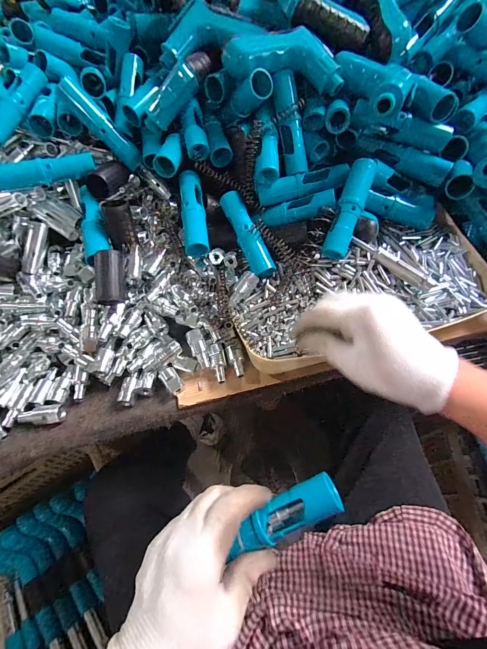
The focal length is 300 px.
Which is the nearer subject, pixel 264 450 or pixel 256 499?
pixel 256 499

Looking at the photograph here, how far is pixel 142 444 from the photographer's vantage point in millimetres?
734

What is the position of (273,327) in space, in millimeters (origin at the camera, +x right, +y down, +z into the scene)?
(36, 3, 368)

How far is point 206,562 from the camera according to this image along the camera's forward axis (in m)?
0.207

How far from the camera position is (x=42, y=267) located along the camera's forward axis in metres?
0.440

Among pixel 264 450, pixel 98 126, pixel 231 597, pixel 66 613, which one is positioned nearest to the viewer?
pixel 231 597

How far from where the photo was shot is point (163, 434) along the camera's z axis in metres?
0.752

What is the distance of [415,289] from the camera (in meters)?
0.372

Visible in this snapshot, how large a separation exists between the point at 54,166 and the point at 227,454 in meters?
0.824

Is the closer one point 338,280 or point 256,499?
point 256,499

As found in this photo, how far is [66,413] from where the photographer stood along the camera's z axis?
38.5 cm

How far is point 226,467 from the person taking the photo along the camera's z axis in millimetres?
915

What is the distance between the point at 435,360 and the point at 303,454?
28.83 inches

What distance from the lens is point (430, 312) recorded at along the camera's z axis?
372 millimetres

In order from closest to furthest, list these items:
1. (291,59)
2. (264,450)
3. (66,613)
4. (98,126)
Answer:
(291,59), (98,126), (66,613), (264,450)

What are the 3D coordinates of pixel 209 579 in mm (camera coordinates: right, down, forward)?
(-23, 173, 206)

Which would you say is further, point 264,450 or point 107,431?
point 264,450

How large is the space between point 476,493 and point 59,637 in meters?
0.923

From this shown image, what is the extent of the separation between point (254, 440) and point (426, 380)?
777mm

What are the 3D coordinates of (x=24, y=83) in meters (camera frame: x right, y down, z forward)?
(-0.326, -0.359, 0.452)

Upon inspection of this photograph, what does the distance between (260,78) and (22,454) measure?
0.554 metres

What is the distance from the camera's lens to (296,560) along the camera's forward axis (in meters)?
0.393

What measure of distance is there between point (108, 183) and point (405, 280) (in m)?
0.407
